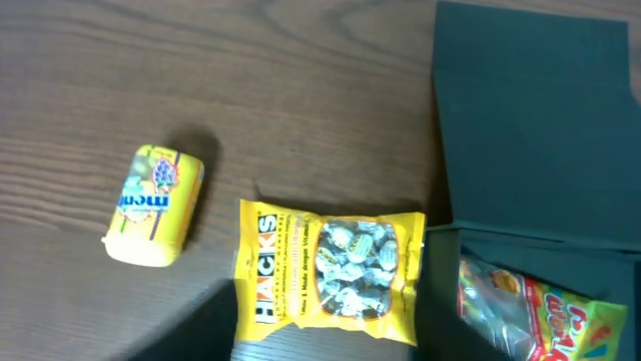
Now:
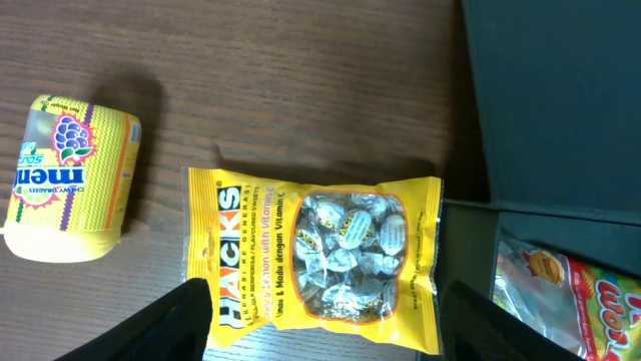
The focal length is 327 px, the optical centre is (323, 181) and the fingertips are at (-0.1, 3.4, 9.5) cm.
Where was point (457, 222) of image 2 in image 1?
[435, 245]
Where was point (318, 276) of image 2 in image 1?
[332, 284]
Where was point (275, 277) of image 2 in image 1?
[301, 281]
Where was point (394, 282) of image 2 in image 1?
[389, 291]
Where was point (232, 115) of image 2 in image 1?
[269, 164]
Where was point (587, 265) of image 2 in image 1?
[538, 282]
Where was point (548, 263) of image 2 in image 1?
[507, 279]
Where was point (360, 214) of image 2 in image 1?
[364, 236]
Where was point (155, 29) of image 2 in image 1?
[217, 101]
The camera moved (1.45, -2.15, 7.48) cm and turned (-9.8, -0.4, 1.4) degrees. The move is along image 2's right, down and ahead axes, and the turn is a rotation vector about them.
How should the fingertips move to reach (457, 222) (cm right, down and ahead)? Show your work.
In image 1: (435, 245)
Lens distortion: small
Corrected for the turn = (435, 245) rotated by (9.8, 0.4, -1.4) degrees = (436, 186)
Disparity in y = 186 - 222 = -36 px
Pixels from centre = 186 - 181 = 5 px
Depth = (focal length * move down - pixels from centre * move ahead) / disparity = (327 * (-2.15) - 5 * 7.48) / (-36) = (-703.05 - 37.4) / (-36) = -740.45 / (-36) = 20.6 cm
Right of the camera = (x - centre x) * depth / focal length = (457 - 323) * 20.6 / 327 = 8.4 cm
Down from the camera = (y - centre y) * depth / focal length = (222 - 181) * 20.6 / 327 = 2.6 cm
From the fingertips = (right, down, depth) - fingertips = (8.4, 2.6, 20.6) - (-0.1, 3.4, 9.5) = (8.5, -0.8, 11.1) cm
Would the fingertips close on that exact spot? no
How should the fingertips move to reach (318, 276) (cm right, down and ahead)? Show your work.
In image 1: (332, 284)
Lens distortion: small
Corrected for the turn = (332, 284) rotated by (9.8, 0.4, -1.4) degrees = (336, 225)
Disparity in y = 225 - 276 = -51 px
Pixels from centre = 225 - 181 = 44 px
Depth = (focal length * move down - pixels from centre * move ahead) / disparity = (327 * (-2.15) - 44 * 7.48) / (-51) = (-703.05 - 329.12) / (-51) = -1032.17 / (-51) = 20.2 cm
Right of the camera = (x - centre x) * depth / focal length = (318 - 323) * 20.2 / 327 = -0.3 cm
Down from the camera = (y - centre y) * depth / focal length = (276 - 181) * 20.2 / 327 = 5.9 cm
From the fingertips = (right, down, depth) - fingertips = (-0.3, 5.9, 20.2) - (-0.1, 3.4, 9.5) = (-0.2, 2.5, 10.7) cm
Would the fingertips close on that exact spot? no
